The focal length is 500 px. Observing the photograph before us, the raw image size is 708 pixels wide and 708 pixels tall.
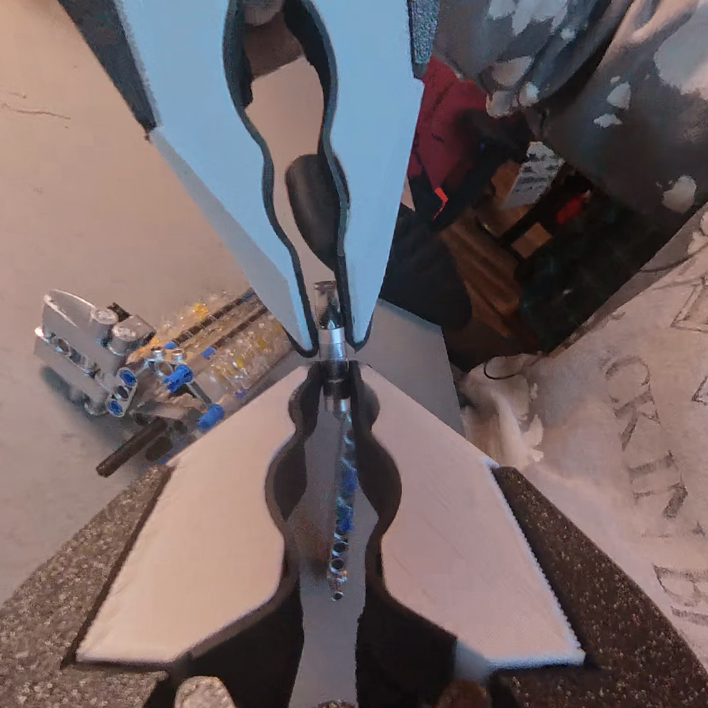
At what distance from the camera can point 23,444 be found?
0.509ft

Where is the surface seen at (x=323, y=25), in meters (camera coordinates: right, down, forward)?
(-0.007, -0.071, 0.124)

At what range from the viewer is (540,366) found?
0.375 m

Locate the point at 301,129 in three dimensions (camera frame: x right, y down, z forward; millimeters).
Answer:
(-46, -190, 472)

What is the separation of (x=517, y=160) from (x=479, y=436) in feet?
3.102

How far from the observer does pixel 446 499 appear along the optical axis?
8.6 centimetres

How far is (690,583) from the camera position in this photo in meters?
0.218

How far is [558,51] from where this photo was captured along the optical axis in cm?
31.7

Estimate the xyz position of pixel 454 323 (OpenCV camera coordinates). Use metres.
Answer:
(0.083, -0.020, 0.427)

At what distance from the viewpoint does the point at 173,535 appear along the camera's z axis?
0.253ft

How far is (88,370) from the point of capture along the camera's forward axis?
0.550ft

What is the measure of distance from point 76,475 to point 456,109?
3.447 ft

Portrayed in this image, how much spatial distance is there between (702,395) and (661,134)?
0.526 ft

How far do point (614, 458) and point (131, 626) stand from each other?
0.276 metres

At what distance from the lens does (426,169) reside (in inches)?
46.55

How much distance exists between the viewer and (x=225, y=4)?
12.1cm
